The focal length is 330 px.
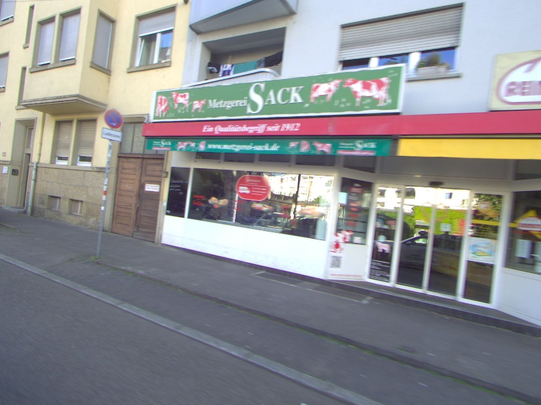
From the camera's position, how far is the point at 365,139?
588 cm

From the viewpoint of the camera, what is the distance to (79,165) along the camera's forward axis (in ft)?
39.7

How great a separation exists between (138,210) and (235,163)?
3.98 meters

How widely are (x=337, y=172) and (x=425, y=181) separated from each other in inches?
71.8

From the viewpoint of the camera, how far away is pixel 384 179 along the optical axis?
751 centimetres

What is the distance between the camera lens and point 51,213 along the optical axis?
40.7 ft

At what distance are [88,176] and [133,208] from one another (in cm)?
236

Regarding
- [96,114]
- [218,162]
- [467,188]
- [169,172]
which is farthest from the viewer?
[96,114]

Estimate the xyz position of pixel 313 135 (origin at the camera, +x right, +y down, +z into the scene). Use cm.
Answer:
(81, -120, 630)

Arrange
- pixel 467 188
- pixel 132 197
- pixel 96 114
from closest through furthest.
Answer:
pixel 467 188
pixel 132 197
pixel 96 114

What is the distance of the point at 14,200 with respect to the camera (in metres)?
14.3

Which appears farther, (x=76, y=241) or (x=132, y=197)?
(x=132, y=197)

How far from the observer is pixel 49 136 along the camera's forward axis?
1292 cm

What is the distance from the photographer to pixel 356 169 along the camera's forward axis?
8.28m

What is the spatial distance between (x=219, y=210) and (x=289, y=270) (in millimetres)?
3925

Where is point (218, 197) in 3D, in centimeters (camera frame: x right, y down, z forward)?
(-159, -15, 1022)

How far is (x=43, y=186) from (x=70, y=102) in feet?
13.4

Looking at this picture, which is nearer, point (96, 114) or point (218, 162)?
point (218, 162)

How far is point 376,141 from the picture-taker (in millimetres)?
5777

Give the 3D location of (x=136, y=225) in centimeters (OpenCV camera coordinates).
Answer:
(-424, 70, 1038)

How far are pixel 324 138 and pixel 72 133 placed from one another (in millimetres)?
10303

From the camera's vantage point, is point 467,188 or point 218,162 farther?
point 218,162

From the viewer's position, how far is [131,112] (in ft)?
34.9
